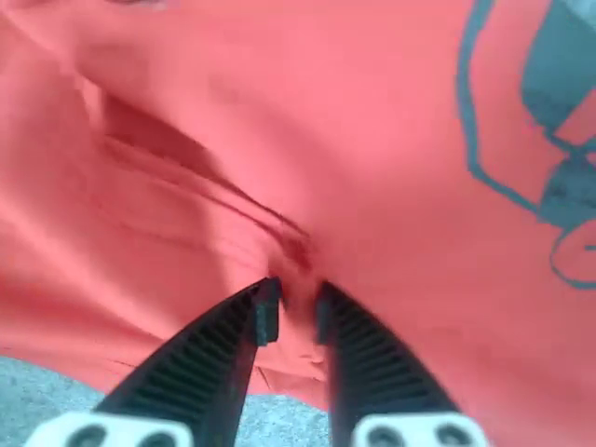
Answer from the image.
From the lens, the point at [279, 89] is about 0.113 m away.
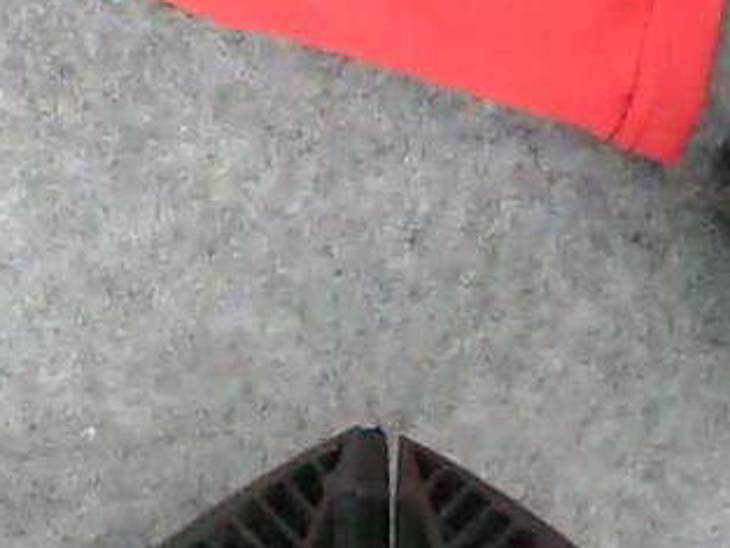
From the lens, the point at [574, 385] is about 0.262 m away.
